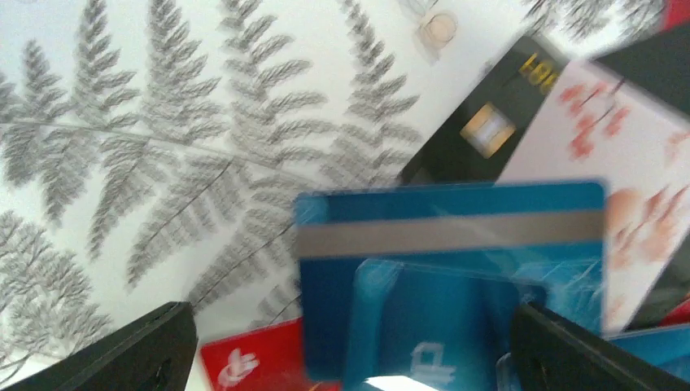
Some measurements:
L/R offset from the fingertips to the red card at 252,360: 3 centimetres to the left
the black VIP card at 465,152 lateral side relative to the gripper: right
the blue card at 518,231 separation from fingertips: 5 centimetres
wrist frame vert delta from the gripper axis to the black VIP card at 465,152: 4 centimetres up
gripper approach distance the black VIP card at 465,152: 2 centimetres
